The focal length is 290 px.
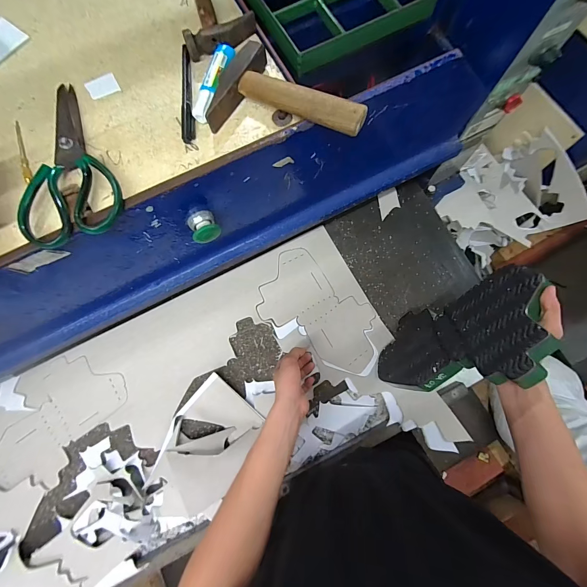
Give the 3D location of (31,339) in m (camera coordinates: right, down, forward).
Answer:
(-0.418, 0.073, 0.468)

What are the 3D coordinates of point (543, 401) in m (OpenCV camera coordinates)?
(0.331, 0.143, 0.389)

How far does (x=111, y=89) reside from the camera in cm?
36.3

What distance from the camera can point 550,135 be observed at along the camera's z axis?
0.923 metres

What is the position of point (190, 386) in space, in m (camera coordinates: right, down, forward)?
(-0.204, 0.185, 0.583)

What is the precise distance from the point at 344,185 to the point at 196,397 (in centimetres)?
48.1

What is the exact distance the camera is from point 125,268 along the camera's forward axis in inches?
16.39

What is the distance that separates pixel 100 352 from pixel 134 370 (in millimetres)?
81

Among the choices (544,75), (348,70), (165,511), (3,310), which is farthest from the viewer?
(544,75)

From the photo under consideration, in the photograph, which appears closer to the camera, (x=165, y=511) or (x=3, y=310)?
(x=3, y=310)

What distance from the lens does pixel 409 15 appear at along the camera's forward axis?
0.361 metres

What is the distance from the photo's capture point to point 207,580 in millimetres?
318

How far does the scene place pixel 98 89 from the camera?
1.190ft

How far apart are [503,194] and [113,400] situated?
4.571 ft

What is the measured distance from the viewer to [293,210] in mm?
508

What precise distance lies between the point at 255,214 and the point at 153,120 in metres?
0.176

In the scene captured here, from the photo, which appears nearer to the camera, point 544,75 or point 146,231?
point 146,231

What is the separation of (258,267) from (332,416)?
342 mm

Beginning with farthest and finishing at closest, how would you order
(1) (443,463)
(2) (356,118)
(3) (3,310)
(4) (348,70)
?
(1) (443,463) > (4) (348,70) > (3) (3,310) > (2) (356,118)

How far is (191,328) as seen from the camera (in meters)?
0.610

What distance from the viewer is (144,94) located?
0.357 metres

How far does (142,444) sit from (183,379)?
0.135 meters

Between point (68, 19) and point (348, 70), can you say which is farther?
point (348, 70)
